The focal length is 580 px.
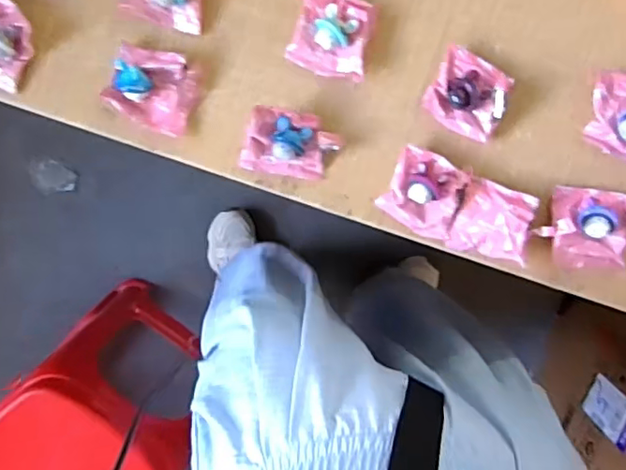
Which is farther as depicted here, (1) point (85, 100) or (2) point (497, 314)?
(2) point (497, 314)

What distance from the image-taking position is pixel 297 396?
18.38 inches

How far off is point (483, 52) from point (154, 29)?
30.4cm

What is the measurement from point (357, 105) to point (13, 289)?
1106 millimetres

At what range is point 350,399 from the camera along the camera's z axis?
1.492ft

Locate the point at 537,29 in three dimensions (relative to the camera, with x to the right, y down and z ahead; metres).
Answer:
(0.212, -0.193, 0.534)

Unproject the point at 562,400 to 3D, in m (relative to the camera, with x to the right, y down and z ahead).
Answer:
(0.479, 0.315, 1.096)

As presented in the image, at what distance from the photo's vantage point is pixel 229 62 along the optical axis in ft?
1.771

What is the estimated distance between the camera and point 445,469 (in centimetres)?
39.4

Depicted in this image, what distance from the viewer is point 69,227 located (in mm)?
1319

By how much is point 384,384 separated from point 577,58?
350 mm

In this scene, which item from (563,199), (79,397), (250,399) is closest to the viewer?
(250,399)

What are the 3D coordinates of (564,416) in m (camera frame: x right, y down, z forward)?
(0.473, 0.340, 1.076)

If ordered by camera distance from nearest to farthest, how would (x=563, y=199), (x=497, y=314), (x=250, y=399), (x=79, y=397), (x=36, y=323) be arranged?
(x=250, y=399), (x=563, y=199), (x=79, y=397), (x=497, y=314), (x=36, y=323)

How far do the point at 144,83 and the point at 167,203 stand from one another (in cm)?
78.0

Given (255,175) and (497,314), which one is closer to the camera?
(255,175)

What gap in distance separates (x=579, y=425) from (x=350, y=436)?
792mm

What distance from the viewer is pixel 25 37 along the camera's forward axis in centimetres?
52.7

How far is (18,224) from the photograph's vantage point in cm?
131.8

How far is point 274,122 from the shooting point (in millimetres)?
522

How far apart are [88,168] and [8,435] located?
1.971ft

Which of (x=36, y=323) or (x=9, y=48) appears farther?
(x=36, y=323)

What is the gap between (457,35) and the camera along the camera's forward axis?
53.6 cm
